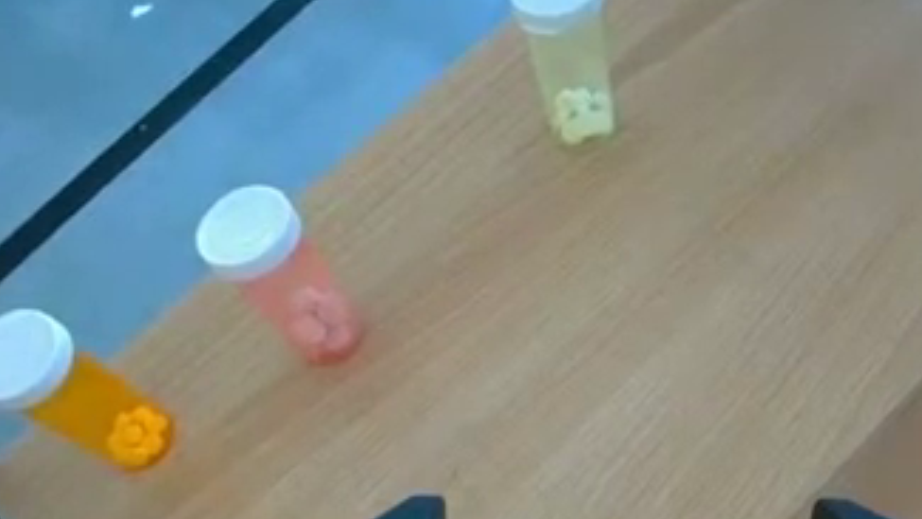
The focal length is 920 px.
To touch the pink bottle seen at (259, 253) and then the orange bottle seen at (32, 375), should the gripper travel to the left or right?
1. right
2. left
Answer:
2.
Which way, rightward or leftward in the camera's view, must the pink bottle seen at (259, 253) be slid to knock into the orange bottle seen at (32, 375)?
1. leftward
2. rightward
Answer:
1.
